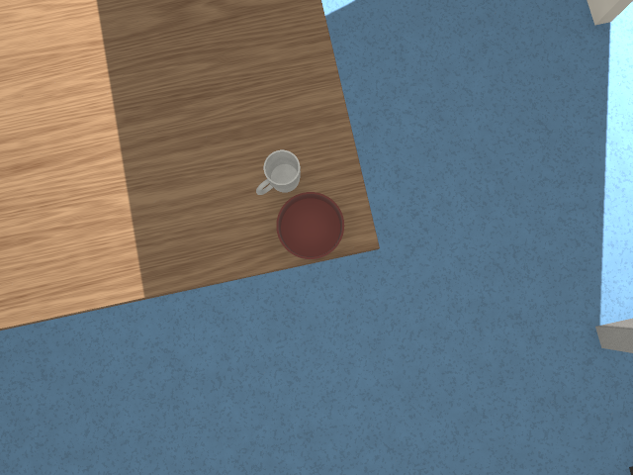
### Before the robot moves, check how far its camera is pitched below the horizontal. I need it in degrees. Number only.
82

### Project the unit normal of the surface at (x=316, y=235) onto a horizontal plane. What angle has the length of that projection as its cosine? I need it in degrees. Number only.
90

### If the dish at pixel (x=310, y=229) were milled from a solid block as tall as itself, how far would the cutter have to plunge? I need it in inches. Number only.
1

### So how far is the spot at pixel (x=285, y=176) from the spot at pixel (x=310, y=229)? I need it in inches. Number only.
5

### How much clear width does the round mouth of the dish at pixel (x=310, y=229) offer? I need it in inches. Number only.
5

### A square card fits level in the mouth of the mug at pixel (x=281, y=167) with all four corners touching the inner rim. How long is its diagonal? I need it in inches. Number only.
3

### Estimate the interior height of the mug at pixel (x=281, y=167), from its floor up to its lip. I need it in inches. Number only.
3

